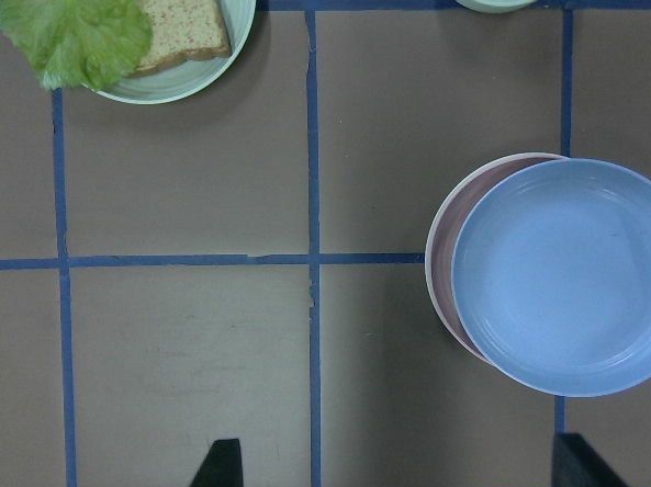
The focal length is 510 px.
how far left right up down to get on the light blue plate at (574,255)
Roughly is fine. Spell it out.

eighteen centimetres to the right and three centimetres up

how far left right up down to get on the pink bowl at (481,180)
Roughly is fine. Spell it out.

ten centimetres to the right and ten centimetres up

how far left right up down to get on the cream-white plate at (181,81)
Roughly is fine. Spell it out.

eighteen centimetres to the left and nineteen centimetres up

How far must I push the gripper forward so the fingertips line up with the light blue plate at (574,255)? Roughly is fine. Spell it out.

thirty centimetres

